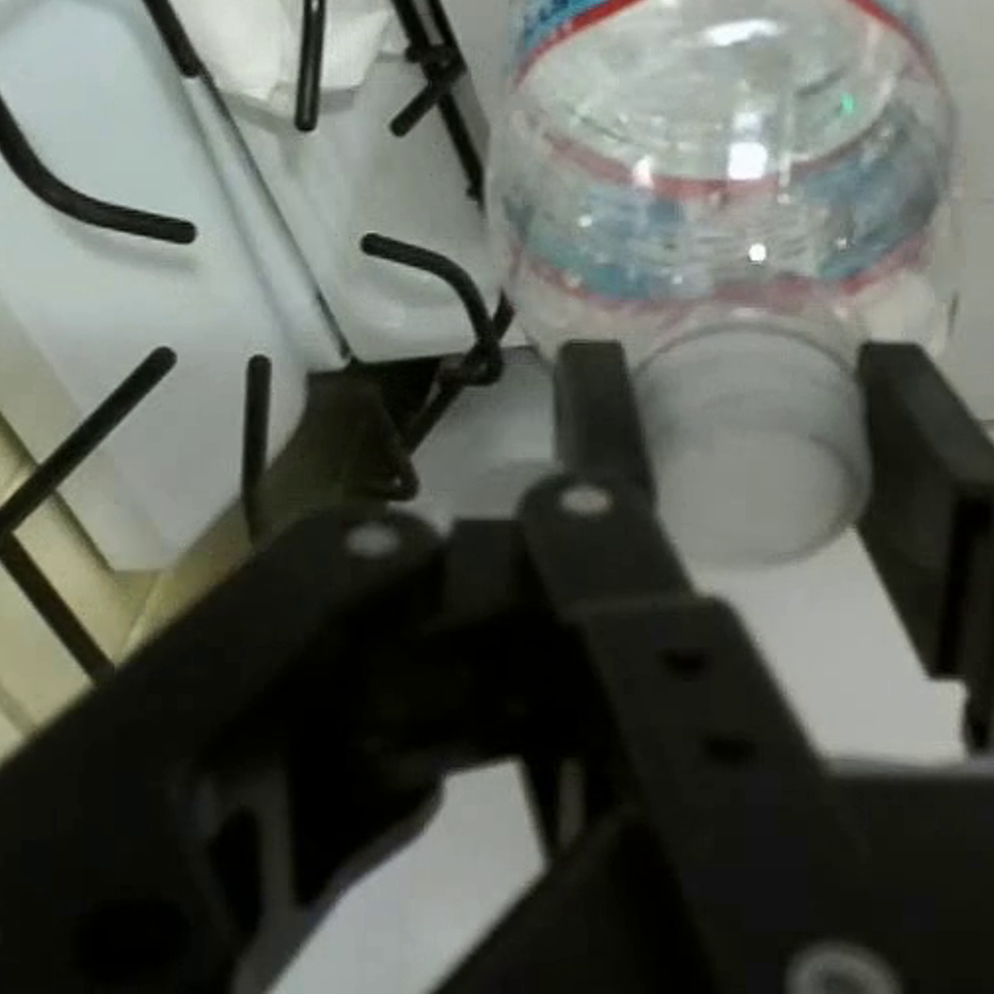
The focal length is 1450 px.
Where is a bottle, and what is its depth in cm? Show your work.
Location: (718, 28)
Edge pixels: (510, 64), (944, 82)
Apparent span = √((944 - 510)² + (82 - 64)²) = 434 px
True span ≈ 5.6 cm
Depth = focal length · true span / apparent span = 1450 · 5.6 / 434 = 18.7 cm
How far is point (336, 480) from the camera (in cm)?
59.1
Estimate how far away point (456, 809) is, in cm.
47.7
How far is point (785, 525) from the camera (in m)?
0.163
